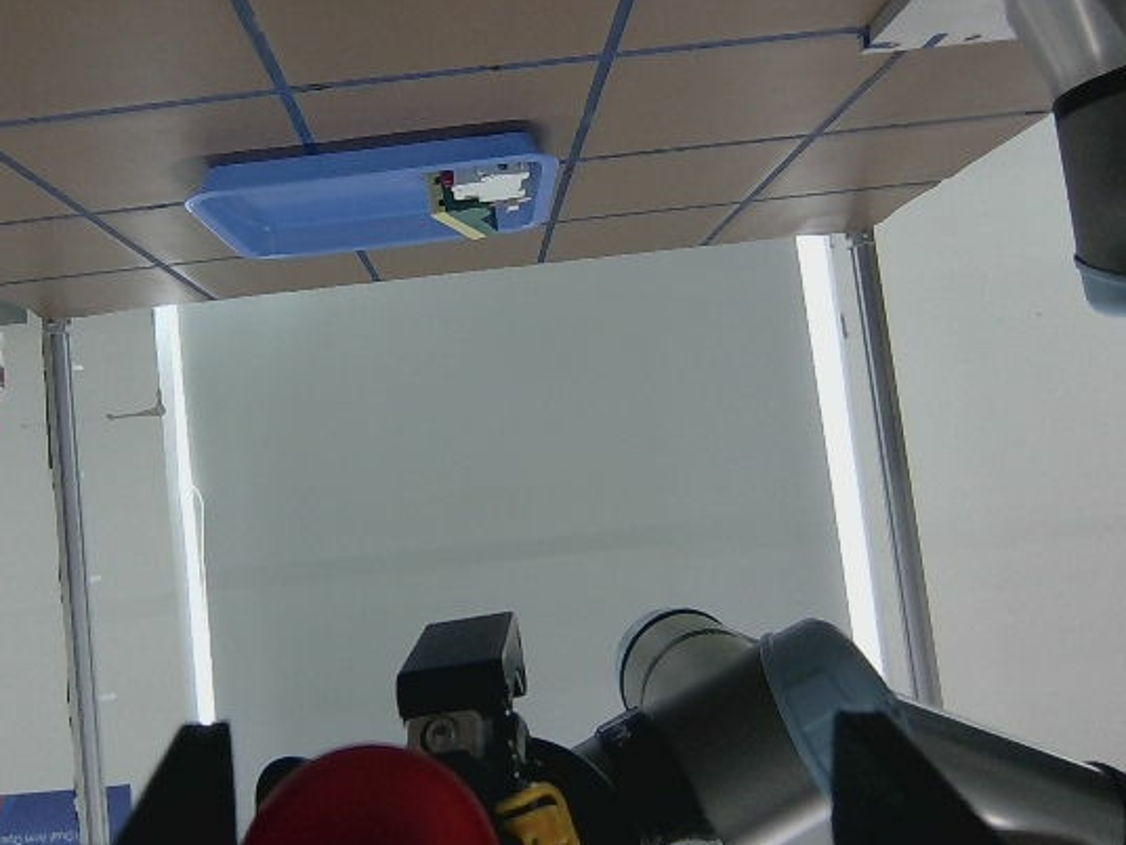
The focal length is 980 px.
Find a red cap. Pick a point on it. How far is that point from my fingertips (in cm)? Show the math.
Where the fingertips would meet: at (529, 736), depth ≈ 16.0 cm
Red cap: at (366, 816), depth ≈ 16.8 cm
Ahead = object depth - fingertip depth = 16.8 - 16.0 = 0.8 cm
Right of the fingertips ≈ -2.8 cm
Down from the fingertips ≈ 1.7 cm
Distance = √(ahead² + right² + down²) = √(0.8² + (-2.8)² + 1.7²) = 3.4 cm
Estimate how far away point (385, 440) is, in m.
2.61
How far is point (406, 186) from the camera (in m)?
0.98
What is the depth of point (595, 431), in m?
2.60
